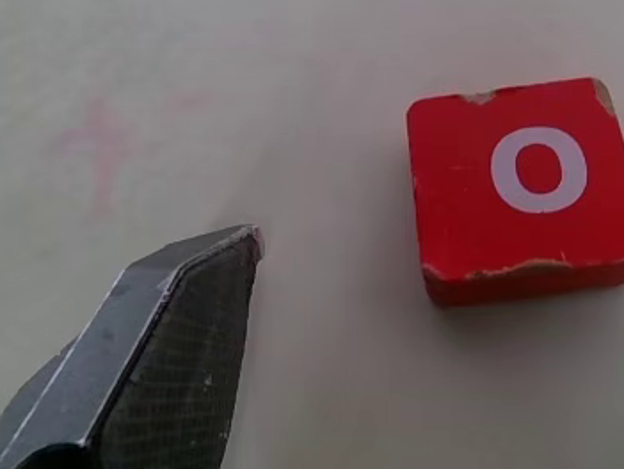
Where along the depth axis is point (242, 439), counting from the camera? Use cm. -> 9.6cm.
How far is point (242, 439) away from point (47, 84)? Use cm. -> 7.5cm.
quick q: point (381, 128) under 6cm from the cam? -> No.
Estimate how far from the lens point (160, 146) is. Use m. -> 0.120m.
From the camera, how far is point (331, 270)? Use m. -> 0.104m.
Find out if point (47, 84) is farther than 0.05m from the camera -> Yes.
